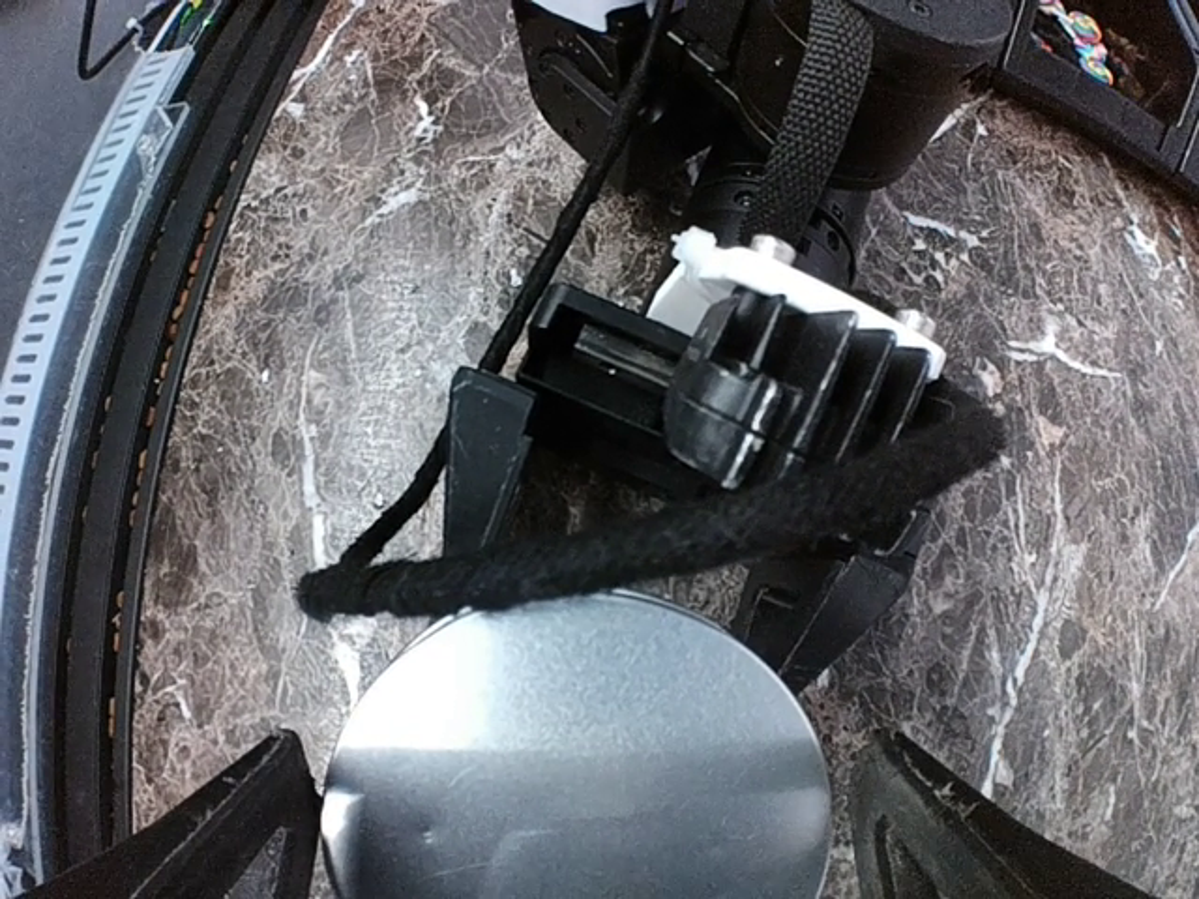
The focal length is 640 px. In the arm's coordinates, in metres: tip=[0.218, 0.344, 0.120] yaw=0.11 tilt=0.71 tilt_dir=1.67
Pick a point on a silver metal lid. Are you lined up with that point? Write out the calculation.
Silver metal lid: at (596, 744)
Where the gripper would land, going straight down: (584, 776)
Gap right in the image ≈ 0.002 m
Gap up in the image ≈ 0.006 m
Image right, in the arm's axes = (cos(yaw), sin(yaw)) = (cos(0.11), sin(0.11)) = (0.994, 0.110)
Image up, in the arm's axes = (-sin(yaw), cos(yaw)) = (-0.110, 0.994)
Move = gap right × image right + gap up × image up = 0.002 × (0.994, 0.110) + 0.006 × (-0.110, 0.994) = (0.001, 0.006) m
New position = tip + move = (0.218, 0.344) + (0.001, 0.006) = (0.219, 0.350) m
Distance to move = √(0.001² + 0.006²) = 0.006 m
Lined up (within 0.02 m)? 0.006 < 0.02, so yes
